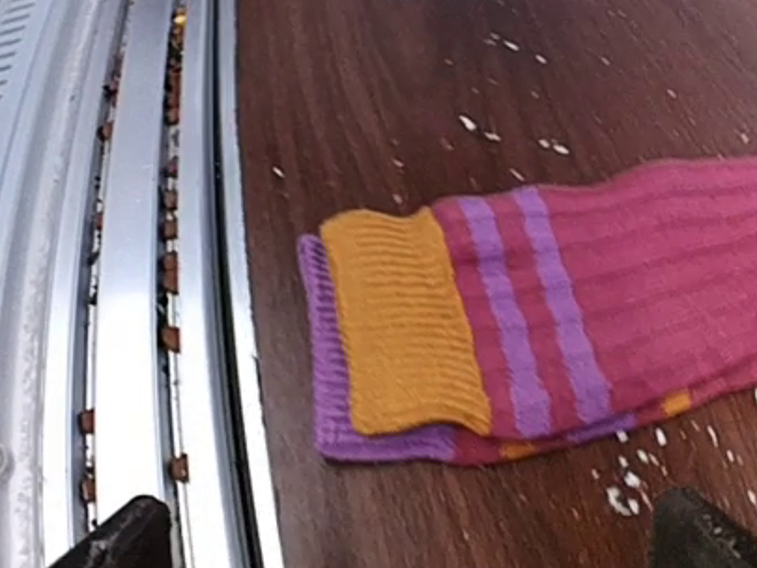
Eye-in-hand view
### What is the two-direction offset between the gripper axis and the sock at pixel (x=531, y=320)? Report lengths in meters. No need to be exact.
right by 0.04 m and down by 0.02 m

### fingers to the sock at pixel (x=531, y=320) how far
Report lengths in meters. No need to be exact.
0.10 m

